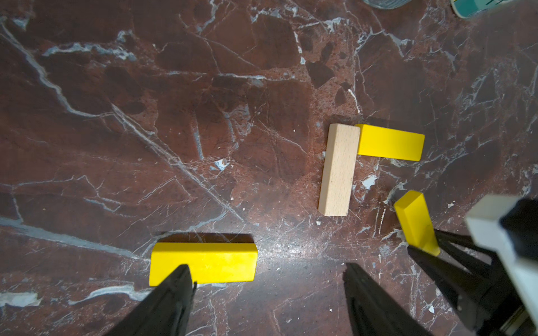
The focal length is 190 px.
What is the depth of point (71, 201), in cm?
14.5
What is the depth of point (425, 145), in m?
0.24
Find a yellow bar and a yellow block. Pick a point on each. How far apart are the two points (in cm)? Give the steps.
Yellow bar: at (384, 142), depth ≈ 20.5 cm
Yellow block: at (217, 261), depth ≈ 16.9 cm
Gap across the image ≈ 20.0 cm
Depth gap = 20.5 − 16.9 = 3.6 cm
Total distance = √(gap across the image² + depth gap²) = √(20.0² + 3.6²) = 20.3 cm
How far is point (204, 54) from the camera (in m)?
0.16
